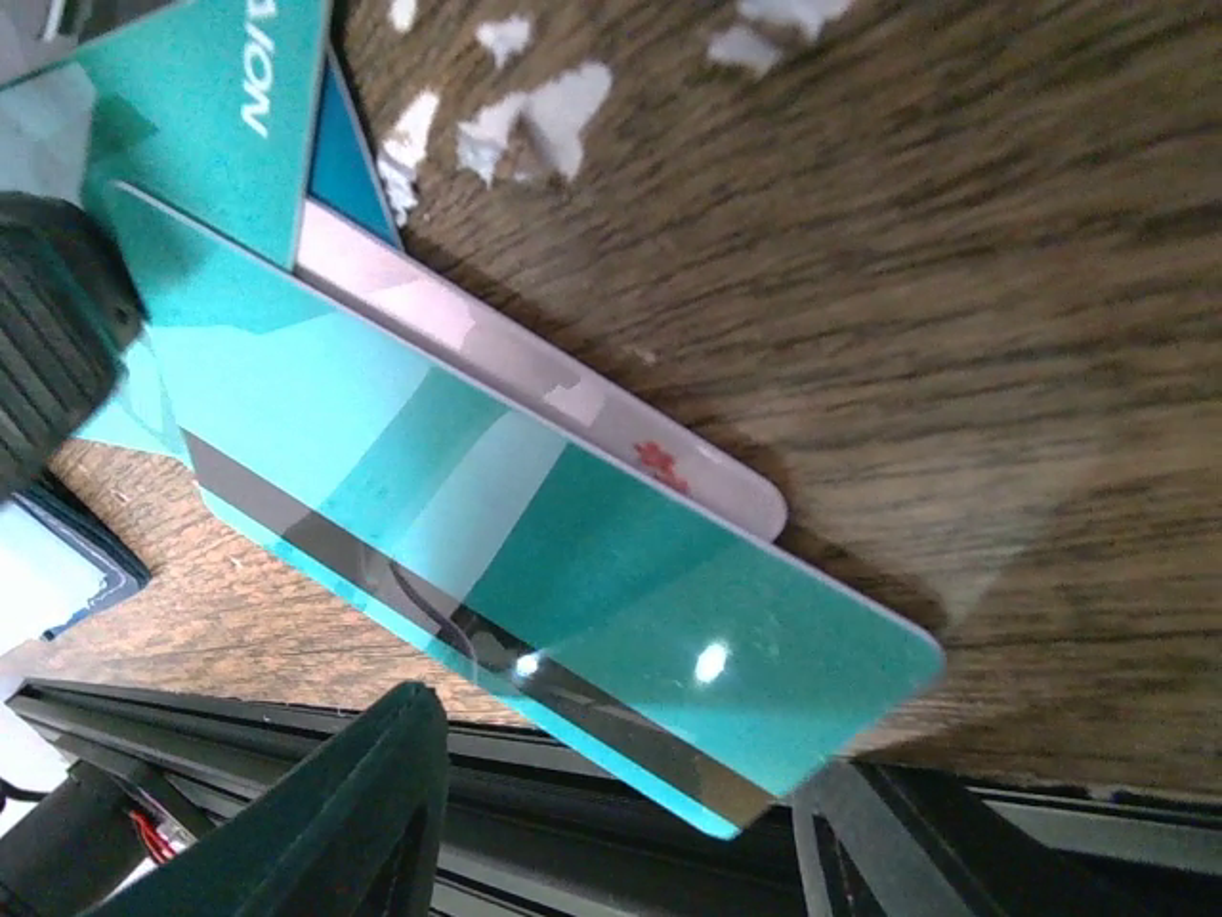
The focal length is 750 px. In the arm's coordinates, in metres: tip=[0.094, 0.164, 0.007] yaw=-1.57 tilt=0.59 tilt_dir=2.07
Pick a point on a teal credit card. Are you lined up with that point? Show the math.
Teal credit card: pixel (701, 663)
Spot straight below the gripper: (619, 727)
Gap right in the image ≈ 0.011 m
Gap up in the image ≈ 0.027 m
Image right, in the arm's axes = (cos(yaw), sin(yaw)) = (cos(-1.57), sin(-1.57)) = (0.001, -1.000)
Image up, in the arm's axes = (-sin(yaw), cos(yaw)) = (1.000, 0.001)
Move = gap right × image right + gap up × image up = 0.011 × (0.001, -1.000) + 0.027 × (1.000, 0.001) = (0.027, -0.011) m
Target = tip + move = (0.094, 0.164) + (0.027, -0.011) = (0.121, 0.153) m
Length of the move = √(0.027² + (-0.011)²) = 0.029 m
Lined up (within 0.02 m)? 0.029 ≥ 0.02, so no
